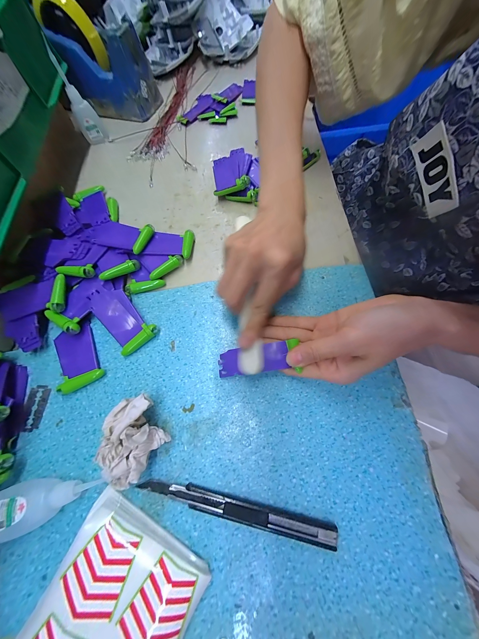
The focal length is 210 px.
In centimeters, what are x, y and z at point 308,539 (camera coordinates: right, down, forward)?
(5.3, 17.0, 16.1)

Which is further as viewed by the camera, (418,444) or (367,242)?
(367,242)

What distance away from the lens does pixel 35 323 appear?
0.221m

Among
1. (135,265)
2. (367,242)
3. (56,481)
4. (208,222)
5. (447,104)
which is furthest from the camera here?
(367,242)

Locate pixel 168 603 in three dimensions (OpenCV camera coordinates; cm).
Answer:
(-4.9, 19.8, 14.6)

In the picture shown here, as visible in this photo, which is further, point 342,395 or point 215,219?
point 215,219

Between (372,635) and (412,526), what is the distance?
7.4 cm

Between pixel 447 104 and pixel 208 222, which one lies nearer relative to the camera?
pixel 447 104

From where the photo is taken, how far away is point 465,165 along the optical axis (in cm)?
15.6

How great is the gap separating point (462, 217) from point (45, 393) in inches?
16.16

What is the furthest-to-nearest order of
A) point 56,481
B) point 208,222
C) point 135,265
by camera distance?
1. point 208,222
2. point 135,265
3. point 56,481

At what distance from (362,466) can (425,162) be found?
0.885ft

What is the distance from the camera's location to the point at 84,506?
18.0 centimetres

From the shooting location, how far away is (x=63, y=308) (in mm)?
223

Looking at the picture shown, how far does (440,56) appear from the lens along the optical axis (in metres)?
0.207

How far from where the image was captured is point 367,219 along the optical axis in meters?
0.311

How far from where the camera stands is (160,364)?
221 mm

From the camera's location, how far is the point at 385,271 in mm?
318

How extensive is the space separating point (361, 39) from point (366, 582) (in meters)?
0.451

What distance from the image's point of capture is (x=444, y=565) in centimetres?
15.7

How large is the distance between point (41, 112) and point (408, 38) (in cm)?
40.8

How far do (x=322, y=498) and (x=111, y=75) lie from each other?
0.609 m

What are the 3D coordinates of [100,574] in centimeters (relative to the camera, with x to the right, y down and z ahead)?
(-9.8, 18.0, 14.8)
